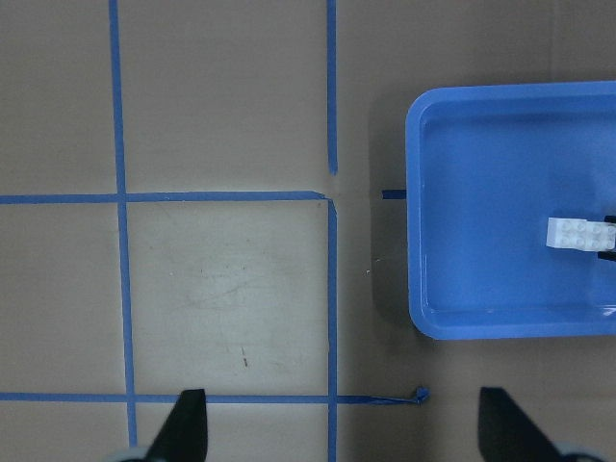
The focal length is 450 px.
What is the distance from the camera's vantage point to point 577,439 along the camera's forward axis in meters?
0.520

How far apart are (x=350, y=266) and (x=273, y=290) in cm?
9.3

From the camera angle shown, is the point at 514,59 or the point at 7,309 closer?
the point at 514,59

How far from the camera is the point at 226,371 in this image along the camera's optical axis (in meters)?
0.528

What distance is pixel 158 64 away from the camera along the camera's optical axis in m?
0.498

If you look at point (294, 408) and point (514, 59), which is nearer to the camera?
point (514, 59)

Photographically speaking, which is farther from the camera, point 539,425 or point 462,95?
point 539,425

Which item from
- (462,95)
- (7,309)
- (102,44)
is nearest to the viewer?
(462,95)

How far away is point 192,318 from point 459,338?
30.3 centimetres

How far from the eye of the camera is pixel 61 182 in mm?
514

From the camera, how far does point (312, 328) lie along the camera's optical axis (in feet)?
1.703

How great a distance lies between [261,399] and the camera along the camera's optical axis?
53.0cm

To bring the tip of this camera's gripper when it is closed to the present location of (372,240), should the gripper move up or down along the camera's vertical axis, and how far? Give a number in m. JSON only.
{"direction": "up", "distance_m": 0.049}

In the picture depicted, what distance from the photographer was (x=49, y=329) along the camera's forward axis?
0.530 meters

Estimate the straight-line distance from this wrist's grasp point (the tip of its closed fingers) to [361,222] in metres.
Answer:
0.355

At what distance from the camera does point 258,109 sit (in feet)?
1.636

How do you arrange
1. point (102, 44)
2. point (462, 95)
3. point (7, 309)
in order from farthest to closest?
point (7, 309) → point (102, 44) → point (462, 95)

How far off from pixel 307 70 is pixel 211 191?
6.78 inches

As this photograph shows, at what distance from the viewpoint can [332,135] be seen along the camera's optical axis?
498 millimetres

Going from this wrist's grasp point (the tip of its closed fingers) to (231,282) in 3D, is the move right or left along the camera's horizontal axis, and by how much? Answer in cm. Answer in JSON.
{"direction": "left", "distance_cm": 10.4}

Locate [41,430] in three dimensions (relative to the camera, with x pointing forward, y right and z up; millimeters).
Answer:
(542, -328, -242)

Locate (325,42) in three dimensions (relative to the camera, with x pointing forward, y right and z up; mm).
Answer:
(489, 17, 208)

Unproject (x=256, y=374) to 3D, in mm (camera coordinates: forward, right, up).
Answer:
(527, -64, -168)

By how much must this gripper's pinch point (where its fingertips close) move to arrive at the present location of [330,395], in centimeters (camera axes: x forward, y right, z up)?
(36.5, 1.1, -13.4)

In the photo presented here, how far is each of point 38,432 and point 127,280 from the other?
223 mm

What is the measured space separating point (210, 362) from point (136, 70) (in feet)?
1.130

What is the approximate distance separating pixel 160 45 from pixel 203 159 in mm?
133
